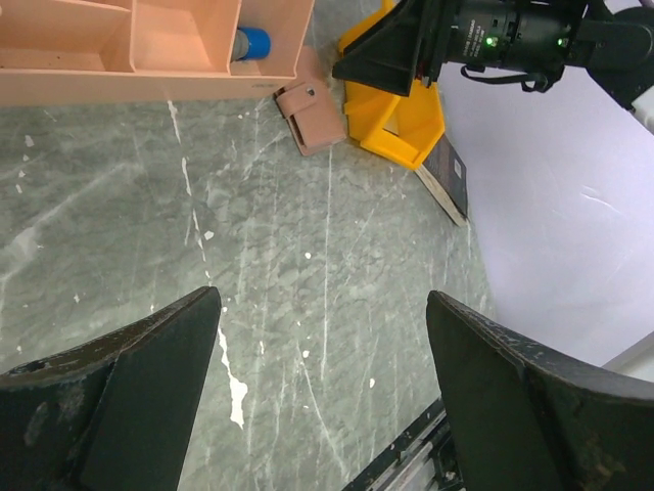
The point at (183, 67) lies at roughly 30.1 cm from the camera.
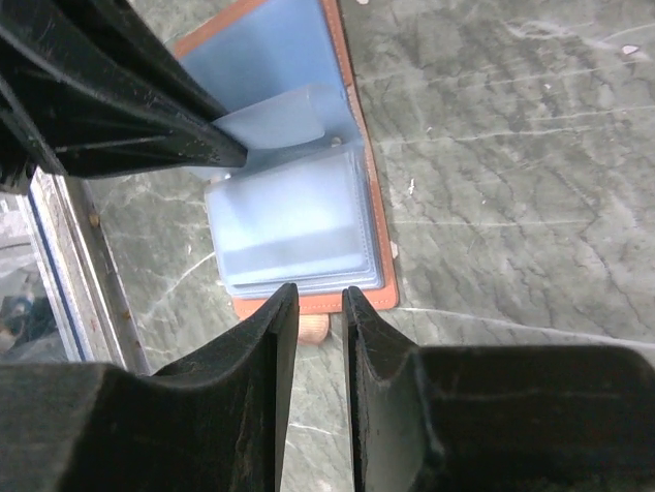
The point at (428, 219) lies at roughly 17.3 cm from the camera.
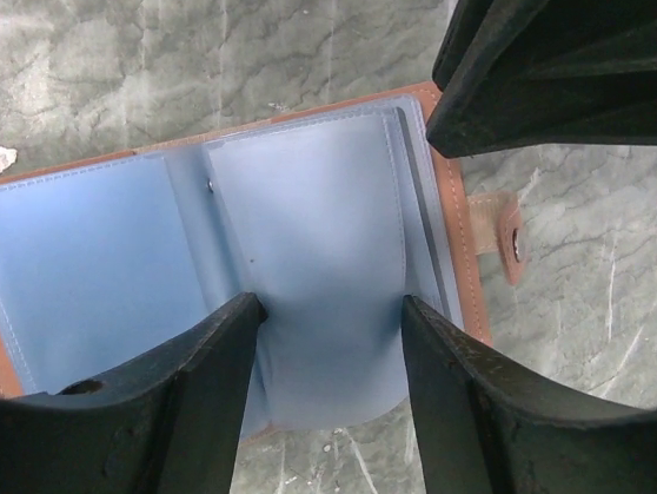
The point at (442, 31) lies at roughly 15.4 cm from the camera.
